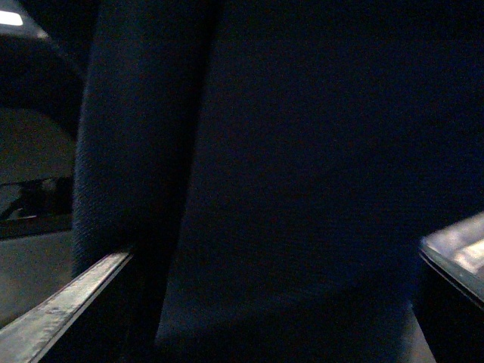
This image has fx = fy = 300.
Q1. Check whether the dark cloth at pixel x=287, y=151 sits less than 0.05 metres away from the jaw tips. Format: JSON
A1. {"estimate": true}

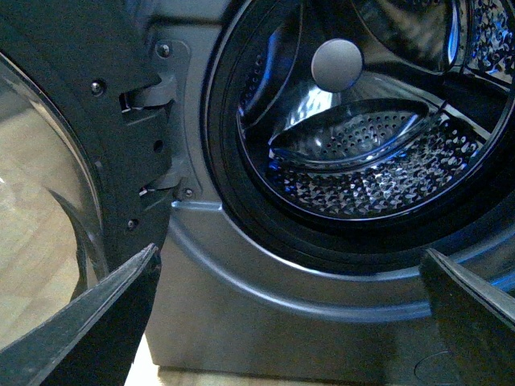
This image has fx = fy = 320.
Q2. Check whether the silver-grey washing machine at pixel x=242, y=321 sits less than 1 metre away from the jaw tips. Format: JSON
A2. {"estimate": true}

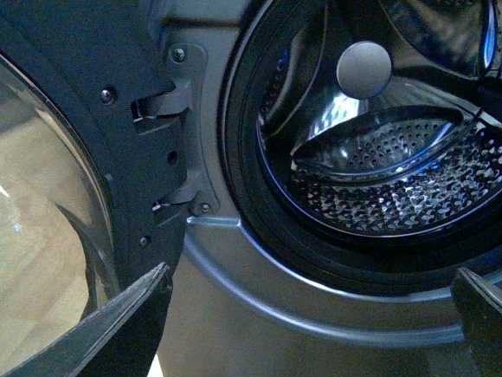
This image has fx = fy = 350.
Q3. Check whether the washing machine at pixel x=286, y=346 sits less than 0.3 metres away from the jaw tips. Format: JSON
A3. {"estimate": false}

